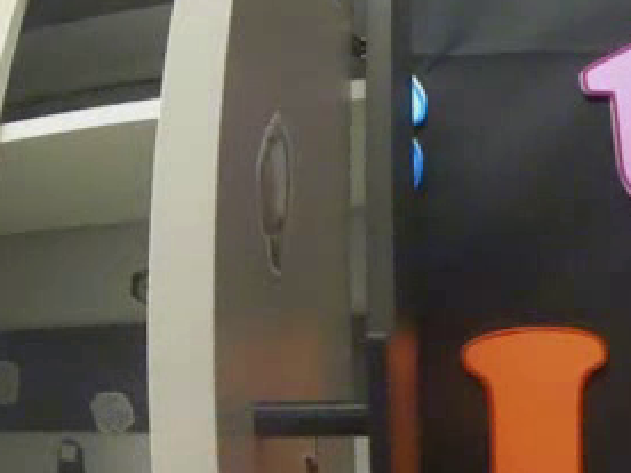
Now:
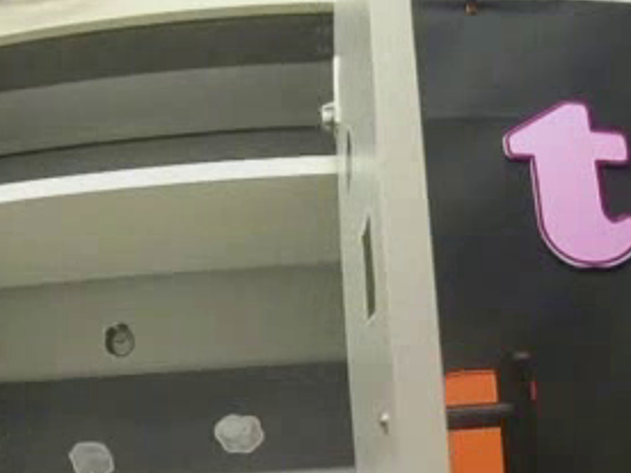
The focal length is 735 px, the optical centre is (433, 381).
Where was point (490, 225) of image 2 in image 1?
[561, 166]
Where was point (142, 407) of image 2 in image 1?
hidden
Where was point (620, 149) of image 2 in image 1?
out of view
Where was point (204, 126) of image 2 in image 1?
hidden
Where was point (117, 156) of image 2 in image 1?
[147, 97]
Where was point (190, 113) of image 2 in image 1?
hidden
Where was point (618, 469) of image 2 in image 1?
out of view
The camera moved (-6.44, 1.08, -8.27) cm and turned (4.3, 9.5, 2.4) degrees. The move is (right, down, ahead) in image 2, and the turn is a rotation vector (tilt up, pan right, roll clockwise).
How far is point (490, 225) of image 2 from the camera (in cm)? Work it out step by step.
Match in image 1: (561, 166)
Lens distortion: too large to triangulate
Depth ≈ 86.1 cm
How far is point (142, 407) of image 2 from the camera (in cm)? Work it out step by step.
Match in image 1: hidden, so can't triangulate
Depth ≈ 68.0 cm
